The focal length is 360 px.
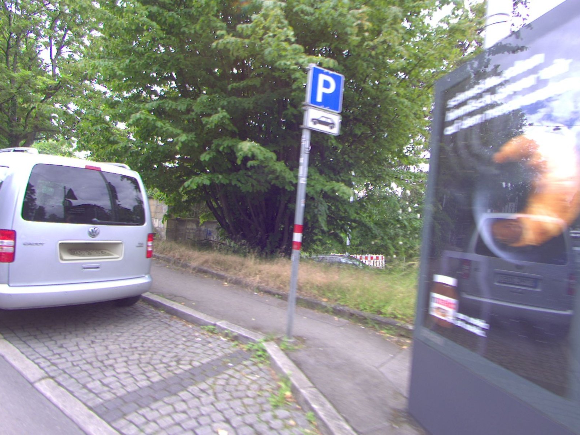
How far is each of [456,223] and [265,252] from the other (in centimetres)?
689

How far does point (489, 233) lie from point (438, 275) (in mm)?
522

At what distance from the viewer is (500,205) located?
200cm

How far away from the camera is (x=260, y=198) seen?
860 centimetres

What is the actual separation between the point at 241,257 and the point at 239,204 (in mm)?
3376

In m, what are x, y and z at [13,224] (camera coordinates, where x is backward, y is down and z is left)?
(-3.57, 0.07, 2.64)

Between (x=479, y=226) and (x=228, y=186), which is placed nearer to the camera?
(x=479, y=226)

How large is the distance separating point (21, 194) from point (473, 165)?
4.03 meters

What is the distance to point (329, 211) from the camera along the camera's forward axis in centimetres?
903

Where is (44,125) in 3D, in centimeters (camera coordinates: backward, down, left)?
(-1796, -423, 1180)

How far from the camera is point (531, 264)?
1779 mm

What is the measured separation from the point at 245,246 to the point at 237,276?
2.98 metres

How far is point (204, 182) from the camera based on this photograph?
6.42 metres

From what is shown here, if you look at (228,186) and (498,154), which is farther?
(228,186)

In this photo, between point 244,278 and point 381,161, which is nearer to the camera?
point 244,278

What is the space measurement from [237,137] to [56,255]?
16.0ft

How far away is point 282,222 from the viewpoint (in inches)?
368

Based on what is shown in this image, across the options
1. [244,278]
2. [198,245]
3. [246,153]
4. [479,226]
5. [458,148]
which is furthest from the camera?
[198,245]

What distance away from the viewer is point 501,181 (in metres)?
2.04

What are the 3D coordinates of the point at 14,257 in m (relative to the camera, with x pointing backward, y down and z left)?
(-3.52, 0.37, 2.61)

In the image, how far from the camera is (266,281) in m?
6.04

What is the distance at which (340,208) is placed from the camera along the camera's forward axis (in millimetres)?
8083

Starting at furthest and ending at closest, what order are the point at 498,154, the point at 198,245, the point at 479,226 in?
the point at 198,245, the point at 479,226, the point at 498,154
